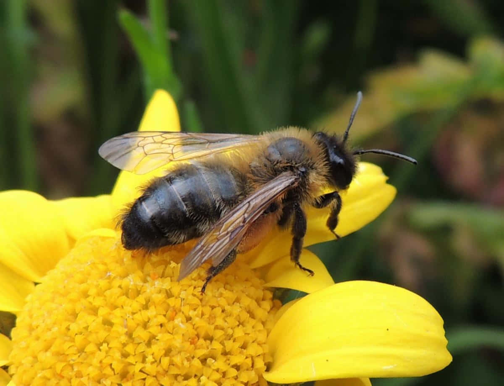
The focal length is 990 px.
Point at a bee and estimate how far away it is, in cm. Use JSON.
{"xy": [232, 189], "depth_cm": 5.1}
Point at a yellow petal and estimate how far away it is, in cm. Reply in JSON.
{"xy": [358, 335], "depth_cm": 4.5}
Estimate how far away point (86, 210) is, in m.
0.056
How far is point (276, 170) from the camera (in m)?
0.052
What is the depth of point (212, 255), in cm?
4.8
